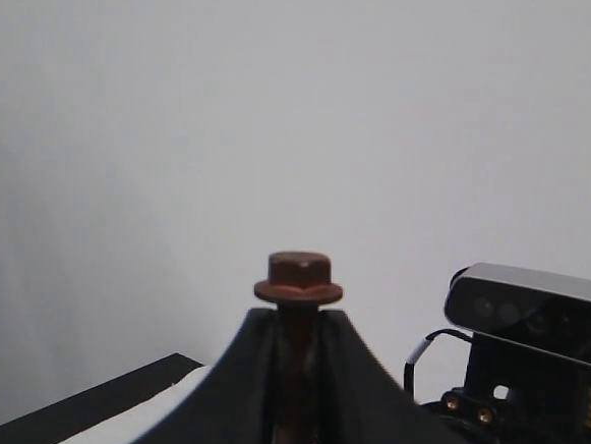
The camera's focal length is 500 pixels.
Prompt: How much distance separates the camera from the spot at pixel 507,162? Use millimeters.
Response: 575 mm.

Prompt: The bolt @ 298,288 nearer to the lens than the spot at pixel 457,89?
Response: Yep.

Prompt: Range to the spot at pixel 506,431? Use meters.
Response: 0.183 m.

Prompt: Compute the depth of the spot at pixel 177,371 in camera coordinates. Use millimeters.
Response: 837 mm.

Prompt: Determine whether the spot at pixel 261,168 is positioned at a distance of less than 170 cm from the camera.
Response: Yep.

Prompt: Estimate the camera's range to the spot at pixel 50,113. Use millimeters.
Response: 922 mm.

